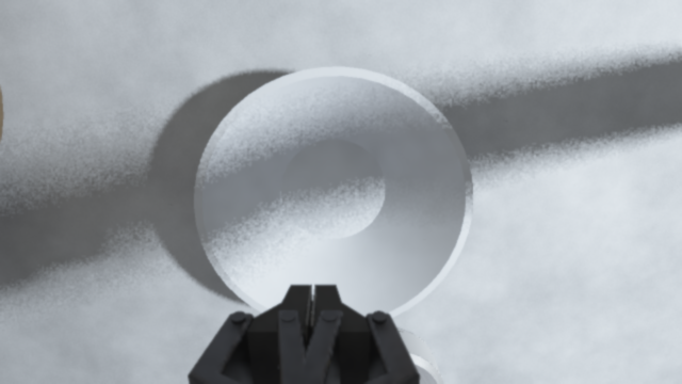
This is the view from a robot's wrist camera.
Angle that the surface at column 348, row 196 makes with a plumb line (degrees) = 90
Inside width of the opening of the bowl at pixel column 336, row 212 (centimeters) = 15.2
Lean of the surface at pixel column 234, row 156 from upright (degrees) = 45
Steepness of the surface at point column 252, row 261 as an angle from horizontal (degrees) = 45
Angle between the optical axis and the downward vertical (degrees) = 18
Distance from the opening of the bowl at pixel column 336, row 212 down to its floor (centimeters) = 4.0
